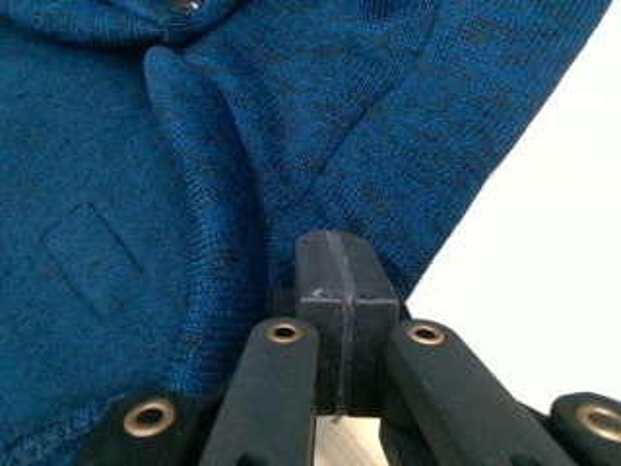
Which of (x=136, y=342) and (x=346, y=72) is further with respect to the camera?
(x=346, y=72)

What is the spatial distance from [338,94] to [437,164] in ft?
0.121

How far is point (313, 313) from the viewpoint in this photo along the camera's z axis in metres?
0.073

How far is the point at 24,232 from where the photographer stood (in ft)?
0.385

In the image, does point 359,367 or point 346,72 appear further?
point 346,72

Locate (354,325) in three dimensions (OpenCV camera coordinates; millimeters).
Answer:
(7, 16, 74)

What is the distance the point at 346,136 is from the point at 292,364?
71 millimetres

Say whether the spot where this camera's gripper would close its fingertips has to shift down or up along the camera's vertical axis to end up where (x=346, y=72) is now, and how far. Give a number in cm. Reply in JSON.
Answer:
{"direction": "up", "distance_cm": 5.3}

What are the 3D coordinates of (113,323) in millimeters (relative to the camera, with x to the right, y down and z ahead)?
(-48, 22, 99)

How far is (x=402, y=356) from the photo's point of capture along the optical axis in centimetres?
6.2

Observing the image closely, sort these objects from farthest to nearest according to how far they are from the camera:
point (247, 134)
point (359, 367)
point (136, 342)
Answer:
point (247, 134)
point (136, 342)
point (359, 367)

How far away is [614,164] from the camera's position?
0.131 meters

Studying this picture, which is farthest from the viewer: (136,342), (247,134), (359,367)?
(247,134)

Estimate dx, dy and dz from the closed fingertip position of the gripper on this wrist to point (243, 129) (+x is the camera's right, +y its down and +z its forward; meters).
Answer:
(-0.022, -0.037, 0.009)

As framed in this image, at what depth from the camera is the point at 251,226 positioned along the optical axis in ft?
0.332

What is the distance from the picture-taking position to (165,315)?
9.8 cm

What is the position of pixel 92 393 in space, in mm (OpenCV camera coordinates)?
(-50, 37, 93)

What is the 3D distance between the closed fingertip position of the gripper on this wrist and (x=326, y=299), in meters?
0.040

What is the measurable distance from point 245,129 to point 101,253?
0.173 feet

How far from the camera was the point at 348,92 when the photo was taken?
0.121 meters

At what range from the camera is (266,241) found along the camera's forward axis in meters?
0.105

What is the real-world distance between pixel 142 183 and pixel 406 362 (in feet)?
0.314

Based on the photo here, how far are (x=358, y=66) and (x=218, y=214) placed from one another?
0.207 feet

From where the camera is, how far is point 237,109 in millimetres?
126

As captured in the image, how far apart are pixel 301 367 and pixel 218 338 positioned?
0.108 feet

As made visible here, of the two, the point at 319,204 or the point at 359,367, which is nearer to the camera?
the point at 359,367

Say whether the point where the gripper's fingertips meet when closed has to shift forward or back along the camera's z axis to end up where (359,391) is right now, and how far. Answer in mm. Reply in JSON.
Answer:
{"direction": "back", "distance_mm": 36}
